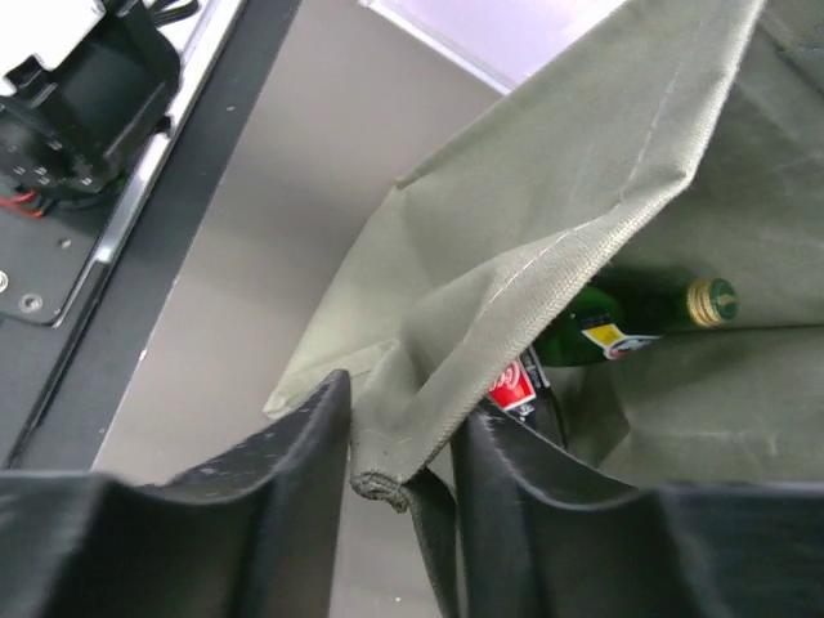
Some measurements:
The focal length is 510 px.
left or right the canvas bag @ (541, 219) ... right
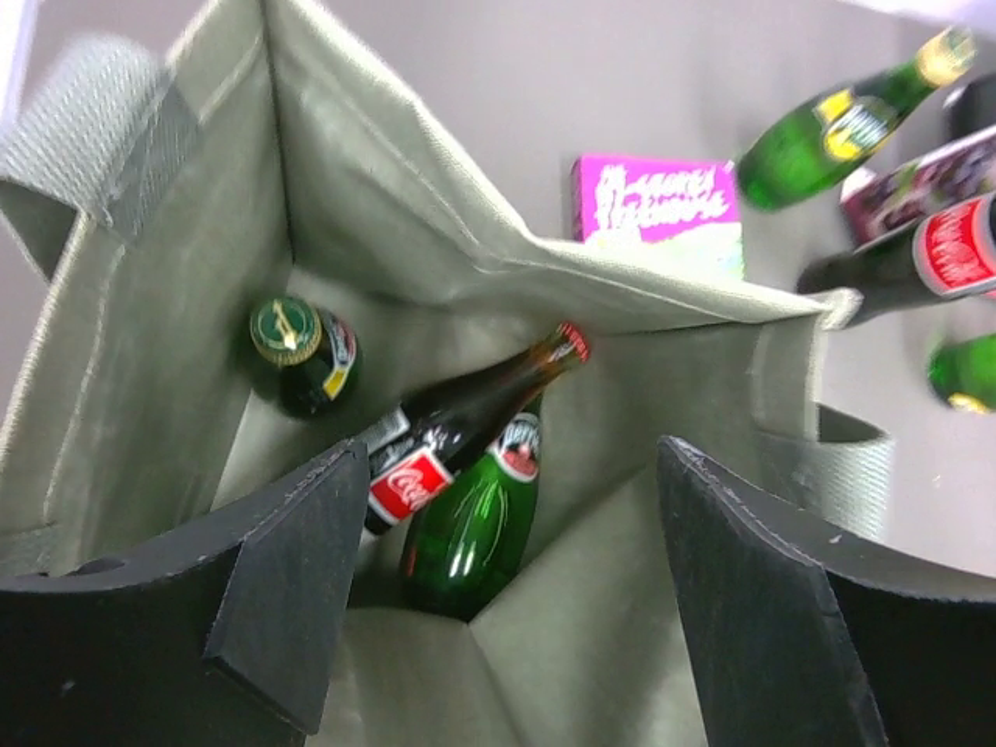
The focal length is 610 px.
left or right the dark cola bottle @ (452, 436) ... left
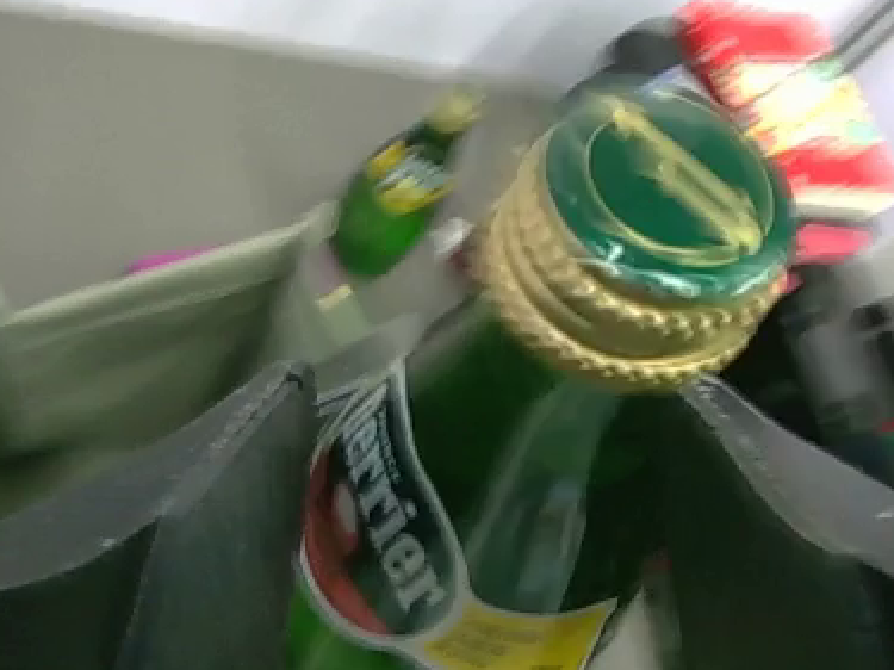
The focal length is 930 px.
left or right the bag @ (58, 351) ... left
